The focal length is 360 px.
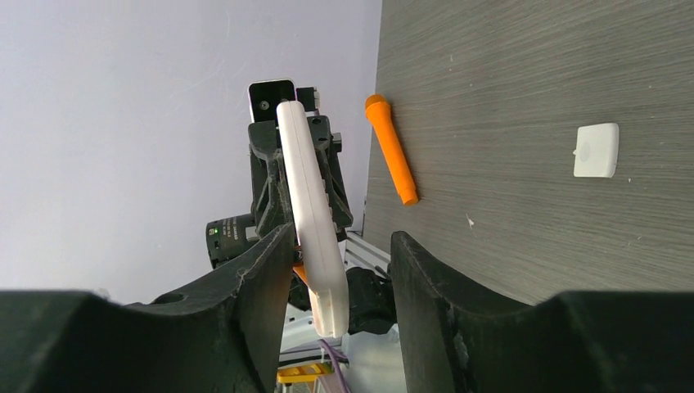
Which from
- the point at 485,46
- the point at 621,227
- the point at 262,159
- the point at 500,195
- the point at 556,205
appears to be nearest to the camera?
the point at 262,159

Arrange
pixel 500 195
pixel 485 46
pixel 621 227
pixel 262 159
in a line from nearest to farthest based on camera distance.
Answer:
pixel 262 159 < pixel 621 227 < pixel 500 195 < pixel 485 46

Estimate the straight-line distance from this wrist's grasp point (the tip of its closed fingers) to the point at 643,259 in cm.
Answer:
28.8

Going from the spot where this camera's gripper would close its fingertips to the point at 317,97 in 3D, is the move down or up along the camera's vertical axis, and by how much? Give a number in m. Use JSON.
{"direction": "up", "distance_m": 0.112}

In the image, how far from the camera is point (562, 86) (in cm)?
36.2

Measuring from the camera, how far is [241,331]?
0.08 meters

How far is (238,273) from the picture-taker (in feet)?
0.31

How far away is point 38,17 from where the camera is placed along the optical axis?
22.41 inches

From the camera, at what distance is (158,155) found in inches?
26.12

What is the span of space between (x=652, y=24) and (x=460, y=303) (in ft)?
1.17

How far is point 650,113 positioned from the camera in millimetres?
290

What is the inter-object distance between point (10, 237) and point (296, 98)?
61.5 centimetres

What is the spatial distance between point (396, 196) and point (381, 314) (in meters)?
0.24

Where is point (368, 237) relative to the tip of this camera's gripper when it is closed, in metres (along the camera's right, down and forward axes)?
(0.045, 0.067, 0.605)

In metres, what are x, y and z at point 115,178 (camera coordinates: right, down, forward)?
(-0.427, -0.036, 0.642)

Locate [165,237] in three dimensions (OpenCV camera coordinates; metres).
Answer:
(-0.359, 0.077, 0.689)

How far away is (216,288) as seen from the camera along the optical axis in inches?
3.27

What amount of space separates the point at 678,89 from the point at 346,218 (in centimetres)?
27.9

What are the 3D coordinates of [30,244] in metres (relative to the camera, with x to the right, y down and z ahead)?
(-0.553, 0.081, 0.608)

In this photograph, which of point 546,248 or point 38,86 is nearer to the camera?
point 546,248

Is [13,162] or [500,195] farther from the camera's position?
[13,162]

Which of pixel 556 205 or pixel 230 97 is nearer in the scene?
pixel 556 205

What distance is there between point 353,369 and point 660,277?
65.8 cm

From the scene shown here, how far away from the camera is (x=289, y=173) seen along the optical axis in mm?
178

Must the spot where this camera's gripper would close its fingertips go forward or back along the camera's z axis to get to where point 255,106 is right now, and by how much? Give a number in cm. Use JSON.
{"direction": "forward", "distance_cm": 16.3}

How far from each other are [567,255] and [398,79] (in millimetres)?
435

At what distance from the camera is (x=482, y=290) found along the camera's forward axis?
0.283 feet
